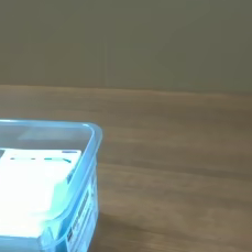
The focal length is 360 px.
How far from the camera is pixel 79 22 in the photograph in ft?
1.99

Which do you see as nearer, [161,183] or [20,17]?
[161,183]

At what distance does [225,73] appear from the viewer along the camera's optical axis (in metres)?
0.59

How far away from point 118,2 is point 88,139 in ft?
1.04

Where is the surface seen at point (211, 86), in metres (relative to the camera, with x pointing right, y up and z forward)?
(0.146, 0.068, 0.612)

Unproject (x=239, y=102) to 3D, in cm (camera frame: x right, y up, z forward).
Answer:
(18.0, 3.7, 57.3)

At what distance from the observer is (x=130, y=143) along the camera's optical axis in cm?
49.1

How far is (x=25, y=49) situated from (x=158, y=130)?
0.32 metres

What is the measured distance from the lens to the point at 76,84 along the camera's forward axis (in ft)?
2.22

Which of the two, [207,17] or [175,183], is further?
[207,17]

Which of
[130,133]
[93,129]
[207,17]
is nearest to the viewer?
[93,129]

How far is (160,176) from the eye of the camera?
0.43m

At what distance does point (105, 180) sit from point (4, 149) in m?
0.12

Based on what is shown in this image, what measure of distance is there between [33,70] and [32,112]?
0.12 m

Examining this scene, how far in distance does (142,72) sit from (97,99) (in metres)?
0.09

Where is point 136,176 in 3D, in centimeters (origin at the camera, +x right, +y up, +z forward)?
(1.3, -5.9, 42.9)

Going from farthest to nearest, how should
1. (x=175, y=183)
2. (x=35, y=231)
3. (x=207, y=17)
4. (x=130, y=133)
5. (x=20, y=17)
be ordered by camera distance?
(x=20, y=17) > (x=207, y=17) > (x=130, y=133) > (x=175, y=183) > (x=35, y=231)

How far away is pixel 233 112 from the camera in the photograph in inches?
21.61

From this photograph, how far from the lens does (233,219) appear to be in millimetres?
360

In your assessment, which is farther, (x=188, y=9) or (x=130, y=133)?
(x=188, y=9)

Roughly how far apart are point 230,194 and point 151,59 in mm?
296

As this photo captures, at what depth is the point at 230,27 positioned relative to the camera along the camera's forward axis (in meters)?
0.55

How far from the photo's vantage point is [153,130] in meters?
0.52
